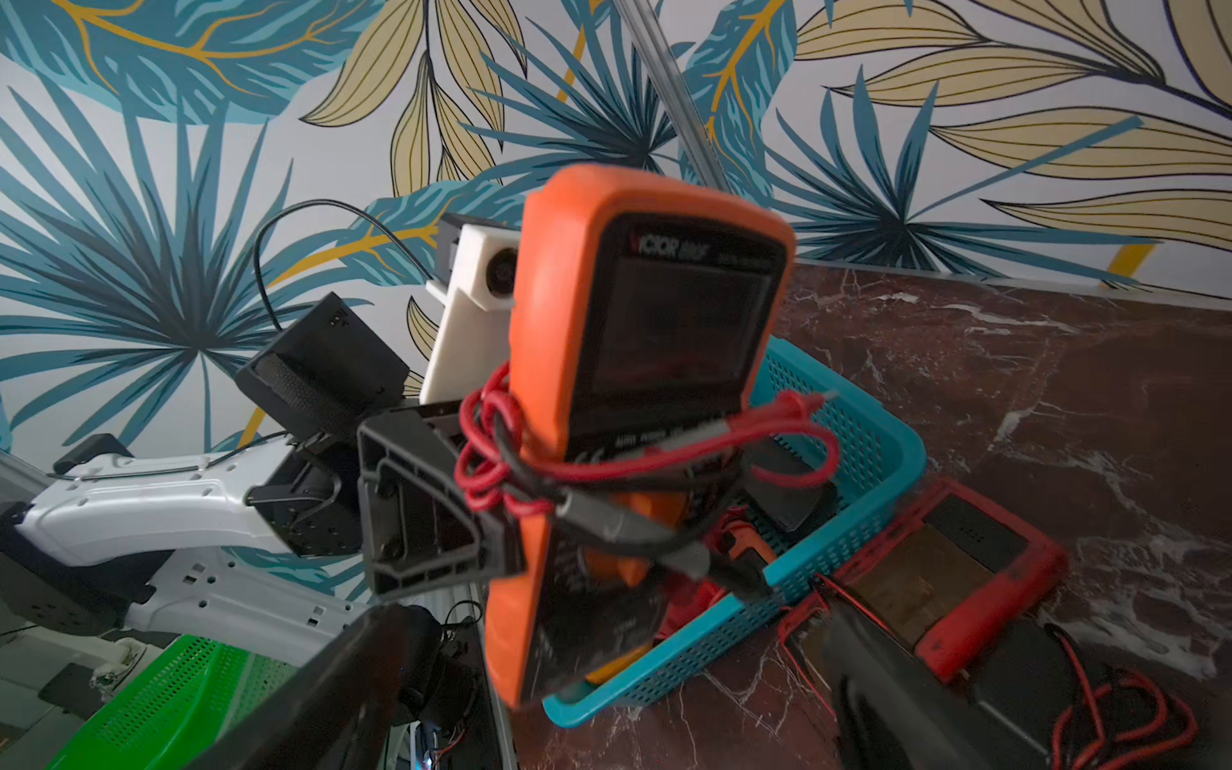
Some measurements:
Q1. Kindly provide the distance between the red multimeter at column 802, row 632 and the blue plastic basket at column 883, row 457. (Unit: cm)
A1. Roughly 14.5 cm.

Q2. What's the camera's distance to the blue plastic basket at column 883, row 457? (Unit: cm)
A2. Roughly 35.3 cm.

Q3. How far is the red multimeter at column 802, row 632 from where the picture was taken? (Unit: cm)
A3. Roughly 33.3 cm.

